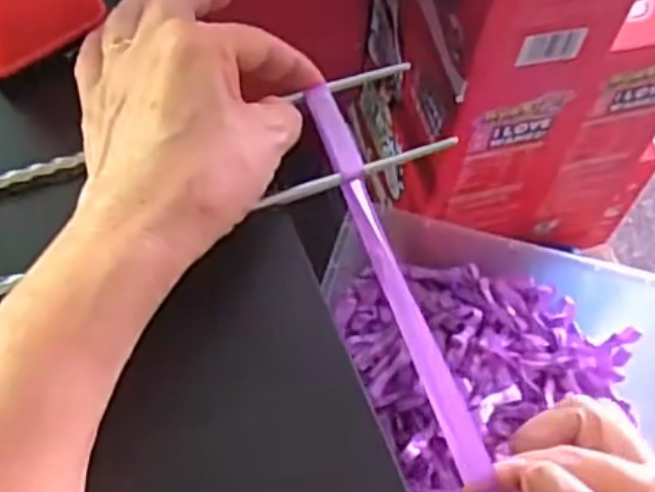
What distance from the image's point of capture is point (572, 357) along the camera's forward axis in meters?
0.729

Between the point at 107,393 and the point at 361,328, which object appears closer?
the point at 107,393

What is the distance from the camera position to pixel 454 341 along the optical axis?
71.1 cm

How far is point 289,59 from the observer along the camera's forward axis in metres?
0.352

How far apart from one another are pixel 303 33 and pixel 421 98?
0.602ft

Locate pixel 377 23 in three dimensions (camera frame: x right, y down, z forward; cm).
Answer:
(4.7, -21.4, 78.8)

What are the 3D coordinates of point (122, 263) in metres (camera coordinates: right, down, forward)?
(-0.066, 0.006, 0.258)

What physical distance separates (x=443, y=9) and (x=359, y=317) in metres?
0.277

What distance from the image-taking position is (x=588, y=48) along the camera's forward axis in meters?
0.579

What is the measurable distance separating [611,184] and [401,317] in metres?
0.561

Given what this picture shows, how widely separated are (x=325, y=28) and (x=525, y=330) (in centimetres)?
35.5

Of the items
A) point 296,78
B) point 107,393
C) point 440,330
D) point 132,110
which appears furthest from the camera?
point 440,330

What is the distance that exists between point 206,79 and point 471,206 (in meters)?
0.498

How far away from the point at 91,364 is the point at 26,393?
23 millimetres

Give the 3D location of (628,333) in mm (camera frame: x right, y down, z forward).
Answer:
(280, 81, 768)

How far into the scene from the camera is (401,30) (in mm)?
720

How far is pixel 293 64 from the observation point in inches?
13.91

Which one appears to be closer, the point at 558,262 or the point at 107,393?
the point at 107,393

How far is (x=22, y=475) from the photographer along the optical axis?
22.9cm

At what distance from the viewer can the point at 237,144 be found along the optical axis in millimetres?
291

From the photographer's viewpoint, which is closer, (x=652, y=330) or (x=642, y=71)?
(x=642, y=71)

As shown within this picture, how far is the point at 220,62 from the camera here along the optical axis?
0.305 meters

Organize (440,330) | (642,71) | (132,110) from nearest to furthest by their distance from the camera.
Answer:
(132,110), (642,71), (440,330)
